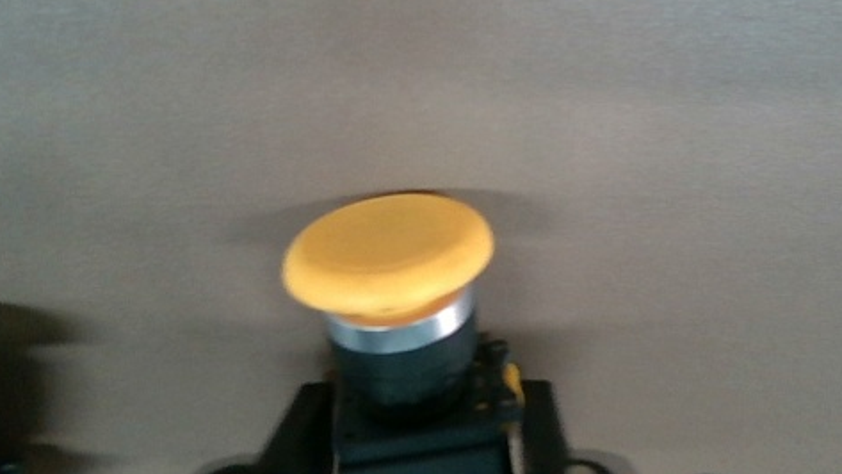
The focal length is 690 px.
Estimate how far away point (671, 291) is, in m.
0.157
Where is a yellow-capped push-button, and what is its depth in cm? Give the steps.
Location: (380, 262)
Edges: (285, 259), (488, 259)
Span in pixels = 488 − 285 = 203 px
Physical span ≈ 3.8 cm
Distance from the camera = focal length × physical span ÷ span in pixels = 690 × 3.8 ÷ 203 = 12.9 cm
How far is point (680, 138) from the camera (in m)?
0.147
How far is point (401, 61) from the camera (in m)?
0.138
